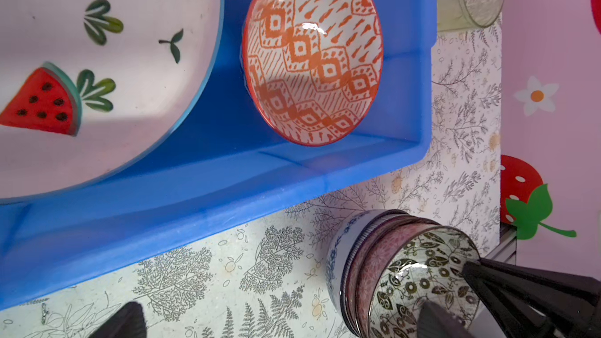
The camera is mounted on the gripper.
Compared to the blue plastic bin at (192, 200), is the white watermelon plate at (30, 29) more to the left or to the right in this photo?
Left.
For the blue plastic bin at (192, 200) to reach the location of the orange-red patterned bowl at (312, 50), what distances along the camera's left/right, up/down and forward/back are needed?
Right 7.1 centimetres, up 10.2 centimetres, forward 9.9 centimetres.
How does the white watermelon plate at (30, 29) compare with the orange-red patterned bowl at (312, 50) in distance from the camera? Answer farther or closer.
Closer.
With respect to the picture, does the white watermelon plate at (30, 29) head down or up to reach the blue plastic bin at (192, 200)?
Down.
